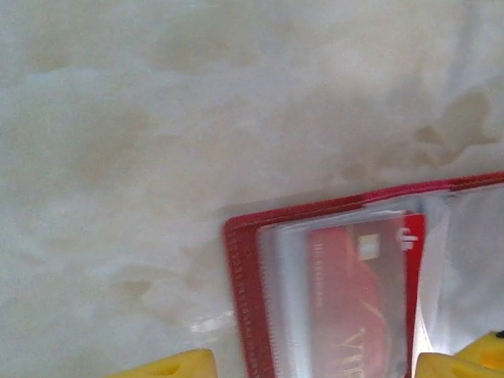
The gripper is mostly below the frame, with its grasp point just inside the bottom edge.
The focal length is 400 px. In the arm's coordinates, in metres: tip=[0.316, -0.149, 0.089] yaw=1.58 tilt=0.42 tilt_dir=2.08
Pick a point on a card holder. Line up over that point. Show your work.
Card holder: at (247, 313)
Spot straight below the gripper: (247, 266)
Offset right in the picture ≈ 0.000 m
Offset up in the picture ≈ -0.020 m
Picture right, in the arm's axes = (cos(yaw), sin(yaw)) = (cos(1.58), sin(1.58)) = (-0.009, 1.000)
Picture up, in the arm's axes = (-sin(yaw), cos(yaw)) = (-1.000, -0.009)
Move = offset right × picture right + offset up × picture up = 0.000 × (-0.009, 1.000) + (-0.020) × (-1.000, -0.009) = (0.020, 0.000) m
Target = tip + move = (0.316, -0.149) + (0.020, 0.000) = (0.336, -0.149) m
Length of the move = √(0.020² + 0.000²) = 0.02000 m
Lined up before moving (within 0.02 m)? 0.02000 ≥ 0.02, so no
